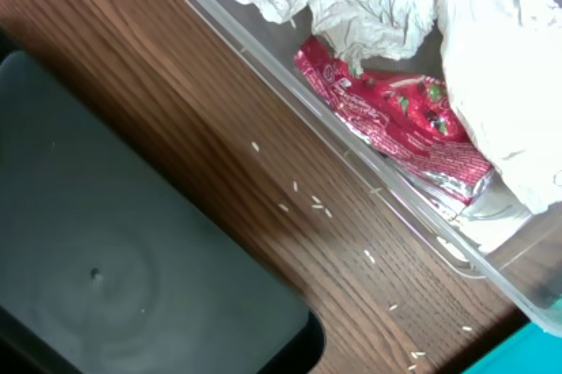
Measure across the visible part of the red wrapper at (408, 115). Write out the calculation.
True size ≈ 12.2 cm
Endpoints: (303, 43), (492, 172)
Apparent size = √((492 − 303)² + (172 − 43)²) = 229 px
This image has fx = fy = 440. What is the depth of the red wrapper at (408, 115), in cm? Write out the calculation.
Depth = focal length × true size / apparent size = 440 × 12.2 / 229 = 23.4 cm
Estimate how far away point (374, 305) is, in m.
0.29
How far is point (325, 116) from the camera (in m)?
0.24
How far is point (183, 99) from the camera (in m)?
0.27
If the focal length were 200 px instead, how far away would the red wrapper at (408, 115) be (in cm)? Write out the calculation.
Depth = focal length × true size / apparent size = 200 × 12.2 / 229 = 10.7 cm
